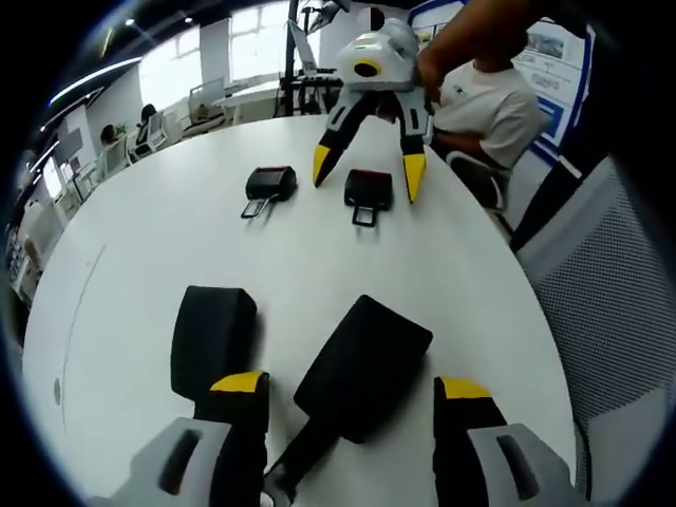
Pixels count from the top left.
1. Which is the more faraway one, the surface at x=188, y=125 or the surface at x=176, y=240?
surface at x=188, y=125
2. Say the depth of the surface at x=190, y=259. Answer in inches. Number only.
6.9
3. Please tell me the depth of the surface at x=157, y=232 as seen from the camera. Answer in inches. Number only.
7.8
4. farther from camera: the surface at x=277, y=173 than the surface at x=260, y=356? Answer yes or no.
Yes.
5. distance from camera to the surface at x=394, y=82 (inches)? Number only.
6.5
